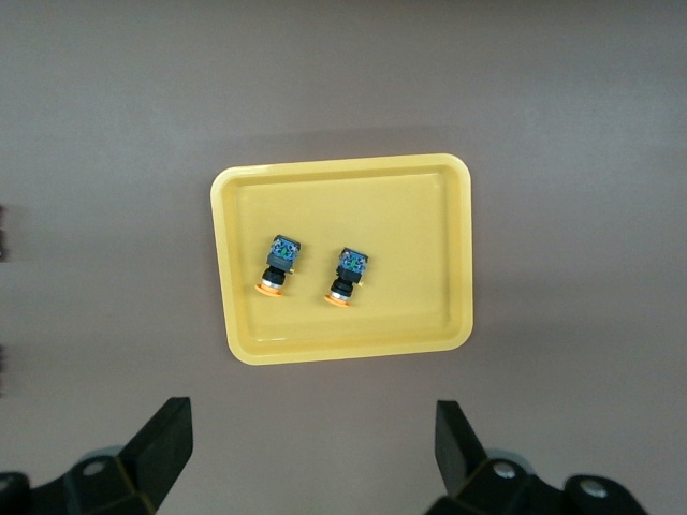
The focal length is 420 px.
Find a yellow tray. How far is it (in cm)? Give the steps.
Position in the image: (399, 209)
Edge pixels: (219, 267), (471, 250)
Apparent size = √((471 - 219)² + (267 - 250)²) = 253 px
Physical size ≈ 33.3 cm
Distance = focal length × physical size / apparent size = 420 × 33.3 / 253 = 55.3 cm
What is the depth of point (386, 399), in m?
0.61
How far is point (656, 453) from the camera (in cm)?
63.3
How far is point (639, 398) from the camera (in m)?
0.62
